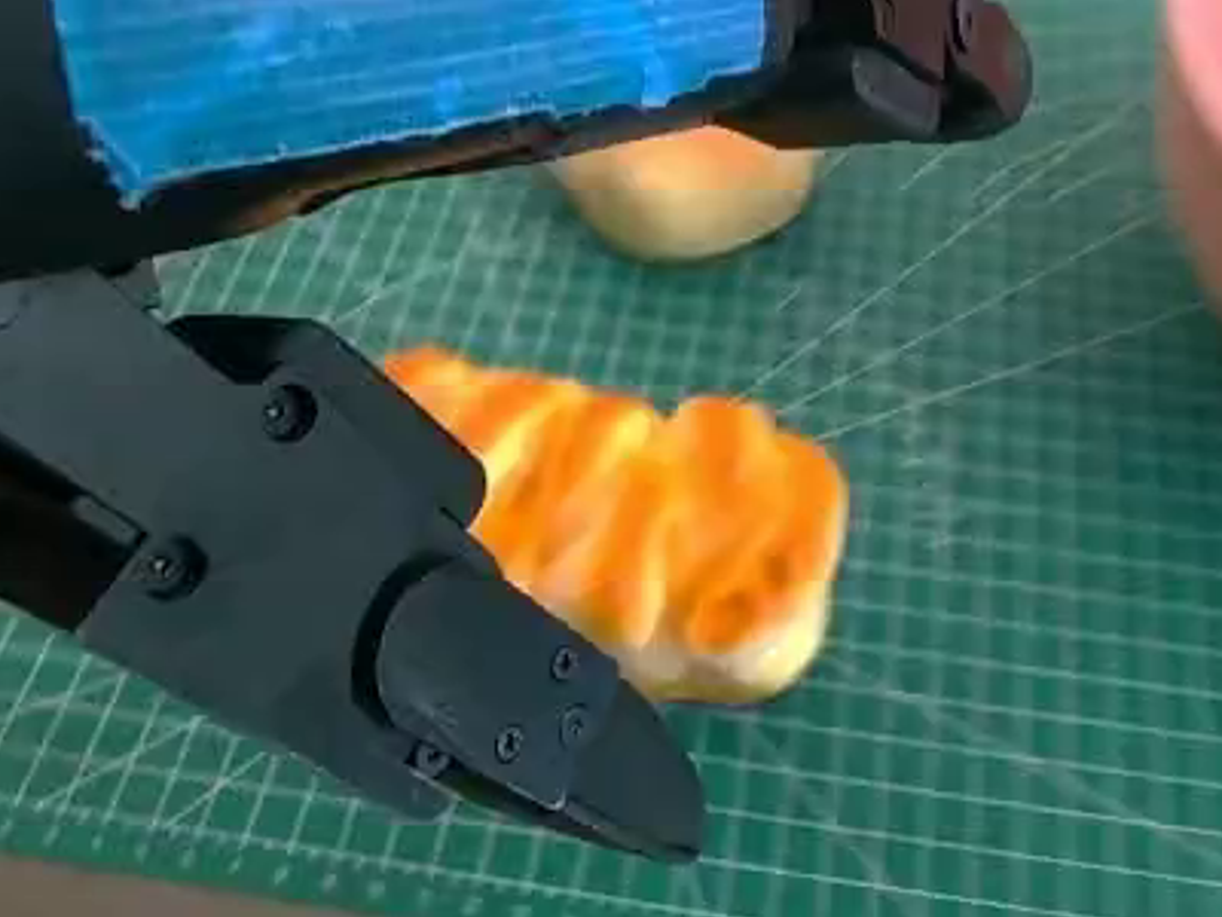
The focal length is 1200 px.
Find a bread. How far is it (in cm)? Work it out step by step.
Pixel: (698, 194)
Endpoints: (582, 216), (810, 171)
Apparent size = sqrt((810 - 582)^2 + (216 - 171)^2) = 232 px
Actual size: about 6.3 cm
Depth = focal length * actual size / apparent size = 1200 * 6.3 / 232 = 32.6 cm
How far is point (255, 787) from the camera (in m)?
0.25
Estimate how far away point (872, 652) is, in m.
0.27
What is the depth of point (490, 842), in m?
0.24
